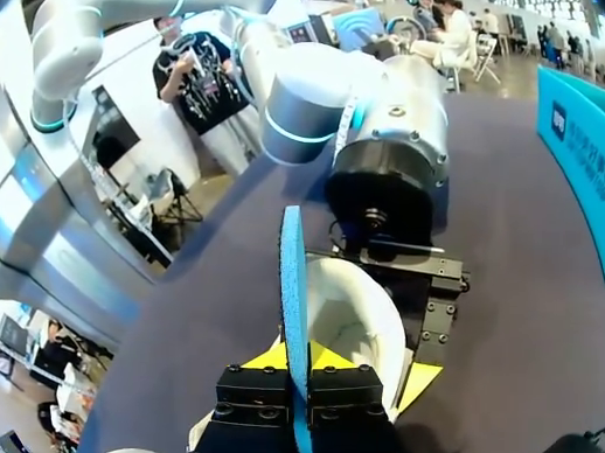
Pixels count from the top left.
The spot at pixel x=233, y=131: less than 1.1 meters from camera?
no
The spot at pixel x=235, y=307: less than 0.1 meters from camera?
no
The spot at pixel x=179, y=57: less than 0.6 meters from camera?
no
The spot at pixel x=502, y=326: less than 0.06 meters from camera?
no
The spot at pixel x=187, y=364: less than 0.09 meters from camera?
no
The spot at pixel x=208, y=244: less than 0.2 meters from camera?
no
